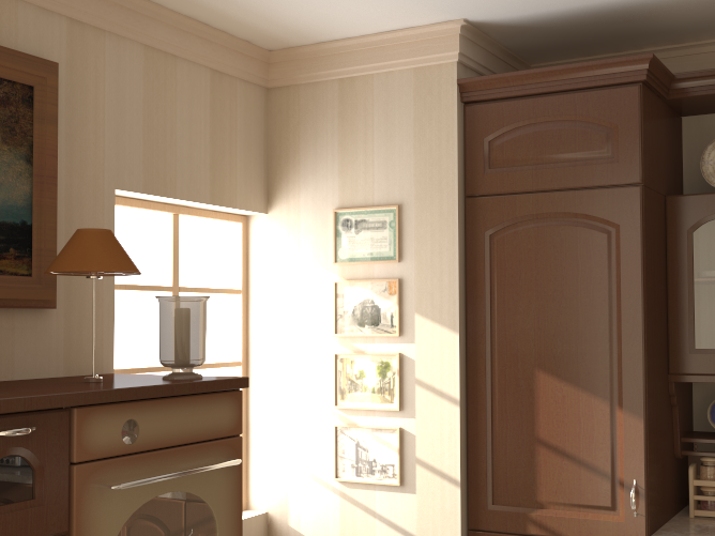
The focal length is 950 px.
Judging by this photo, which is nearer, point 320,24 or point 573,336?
point 573,336

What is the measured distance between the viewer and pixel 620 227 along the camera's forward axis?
2.92 m

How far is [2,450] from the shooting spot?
6.44 feet

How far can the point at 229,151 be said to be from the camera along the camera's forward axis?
133 inches

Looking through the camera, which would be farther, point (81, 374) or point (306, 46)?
point (306, 46)

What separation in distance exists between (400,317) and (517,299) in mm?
420

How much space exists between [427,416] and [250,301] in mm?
841

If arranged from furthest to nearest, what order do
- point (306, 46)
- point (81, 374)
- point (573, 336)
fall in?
point (306, 46), point (573, 336), point (81, 374)

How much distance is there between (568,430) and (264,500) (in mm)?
1198

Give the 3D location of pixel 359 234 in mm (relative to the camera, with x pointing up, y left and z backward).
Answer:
(117, -7, -3359)

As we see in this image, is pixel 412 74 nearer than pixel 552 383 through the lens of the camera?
No

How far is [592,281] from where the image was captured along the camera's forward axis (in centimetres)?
296

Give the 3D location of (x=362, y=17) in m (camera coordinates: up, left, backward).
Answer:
(0.83, -0.02, -3.15)

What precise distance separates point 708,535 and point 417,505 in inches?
37.0

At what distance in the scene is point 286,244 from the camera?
3522 mm

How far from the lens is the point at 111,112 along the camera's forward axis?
2.92 meters

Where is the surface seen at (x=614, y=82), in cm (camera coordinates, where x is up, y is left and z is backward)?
(58, -81, -294)

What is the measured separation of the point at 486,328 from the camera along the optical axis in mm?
3134

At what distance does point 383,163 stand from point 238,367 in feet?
3.10

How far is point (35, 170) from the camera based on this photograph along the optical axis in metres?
2.63

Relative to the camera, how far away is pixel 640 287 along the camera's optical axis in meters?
2.87

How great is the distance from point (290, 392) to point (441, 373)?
0.62 m

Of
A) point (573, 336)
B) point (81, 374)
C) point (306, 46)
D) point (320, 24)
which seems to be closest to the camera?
point (81, 374)
